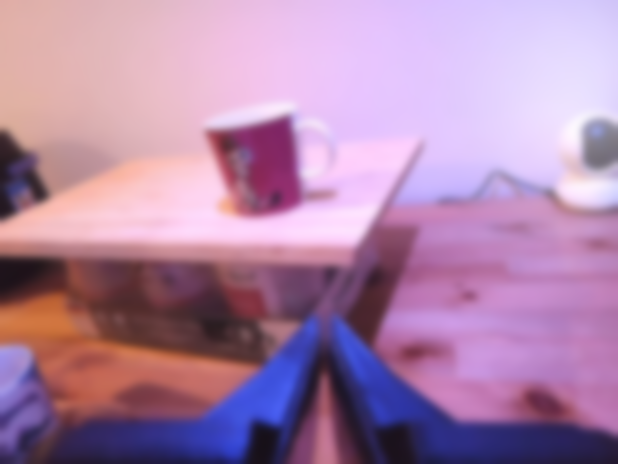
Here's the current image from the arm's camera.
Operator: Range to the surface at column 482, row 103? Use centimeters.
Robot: 62.9 cm
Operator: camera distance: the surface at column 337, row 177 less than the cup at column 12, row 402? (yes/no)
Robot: no
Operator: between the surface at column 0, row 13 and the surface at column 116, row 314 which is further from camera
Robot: the surface at column 0, row 13
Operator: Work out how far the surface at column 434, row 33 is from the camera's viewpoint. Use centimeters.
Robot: 60.5 cm
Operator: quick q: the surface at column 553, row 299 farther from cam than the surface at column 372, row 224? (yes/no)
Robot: yes
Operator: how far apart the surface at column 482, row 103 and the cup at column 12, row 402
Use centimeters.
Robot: 61.3 cm
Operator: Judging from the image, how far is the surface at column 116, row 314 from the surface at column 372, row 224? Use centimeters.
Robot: 30.9 cm
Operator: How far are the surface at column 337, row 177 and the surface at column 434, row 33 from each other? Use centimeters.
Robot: 27.9 cm
